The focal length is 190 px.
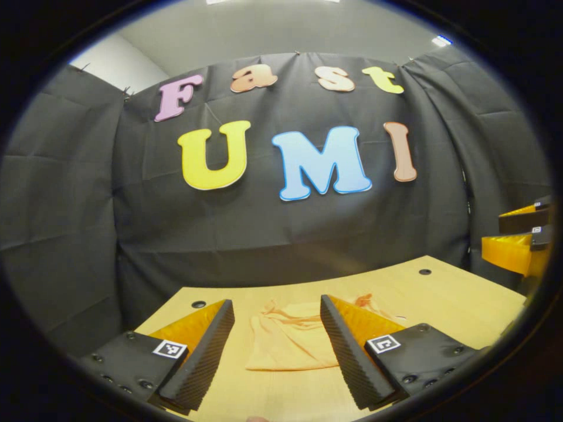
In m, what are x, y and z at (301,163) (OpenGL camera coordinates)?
(0.084, 0.222, -0.743)

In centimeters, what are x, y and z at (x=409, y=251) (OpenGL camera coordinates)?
(62.7, -21.9, -73.9)

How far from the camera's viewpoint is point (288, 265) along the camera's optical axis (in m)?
0.745

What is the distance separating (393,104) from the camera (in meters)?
0.735

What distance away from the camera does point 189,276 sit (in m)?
0.773

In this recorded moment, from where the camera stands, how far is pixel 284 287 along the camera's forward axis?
717mm

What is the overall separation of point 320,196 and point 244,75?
3.024 ft

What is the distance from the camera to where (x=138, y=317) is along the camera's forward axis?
0.712 meters

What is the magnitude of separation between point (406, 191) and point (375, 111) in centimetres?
47.9

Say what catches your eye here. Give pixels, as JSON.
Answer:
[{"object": "table", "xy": [443, 298]}]

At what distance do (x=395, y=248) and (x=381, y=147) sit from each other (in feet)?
1.736

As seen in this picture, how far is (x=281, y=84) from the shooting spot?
0.768m

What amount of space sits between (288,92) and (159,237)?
104.7 cm

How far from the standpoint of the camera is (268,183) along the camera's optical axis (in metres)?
0.757

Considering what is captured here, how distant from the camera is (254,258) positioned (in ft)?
2.464
